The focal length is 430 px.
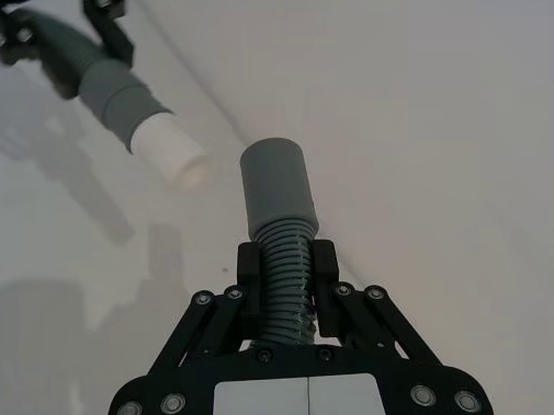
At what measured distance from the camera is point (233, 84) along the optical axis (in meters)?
0.508

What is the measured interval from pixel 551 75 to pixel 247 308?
1.117ft

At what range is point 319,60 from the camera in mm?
451

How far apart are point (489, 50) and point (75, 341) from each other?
0.386m

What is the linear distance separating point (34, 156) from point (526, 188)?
1.347 feet

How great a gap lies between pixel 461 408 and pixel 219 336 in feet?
0.226

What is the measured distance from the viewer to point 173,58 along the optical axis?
1.711ft

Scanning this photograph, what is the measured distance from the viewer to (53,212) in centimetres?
30.5

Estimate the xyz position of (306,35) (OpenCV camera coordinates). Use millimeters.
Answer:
(31, -181, 453)

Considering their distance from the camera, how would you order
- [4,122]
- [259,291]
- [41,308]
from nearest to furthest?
[259,291] → [41,308] → [4,122]

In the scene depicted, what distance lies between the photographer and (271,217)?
0.534 feet

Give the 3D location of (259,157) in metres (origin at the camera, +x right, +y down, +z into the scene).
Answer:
(-0.007, -0.020, 0.174)

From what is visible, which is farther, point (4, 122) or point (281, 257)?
point (4, 122)

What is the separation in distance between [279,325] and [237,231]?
0.241 m

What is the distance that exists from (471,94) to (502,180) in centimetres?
8.2

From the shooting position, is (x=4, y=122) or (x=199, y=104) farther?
(x=199, y=104)

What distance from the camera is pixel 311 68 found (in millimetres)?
459

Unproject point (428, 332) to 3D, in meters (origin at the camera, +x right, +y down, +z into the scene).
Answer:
(0.161, 0.133, 0.460)

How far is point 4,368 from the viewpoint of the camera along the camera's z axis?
23.2 cm

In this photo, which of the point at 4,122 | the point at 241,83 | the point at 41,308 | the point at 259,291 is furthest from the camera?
the point at 241,83

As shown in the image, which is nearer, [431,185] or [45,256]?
[45,256]

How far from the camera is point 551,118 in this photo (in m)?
0.355

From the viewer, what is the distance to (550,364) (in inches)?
16.04
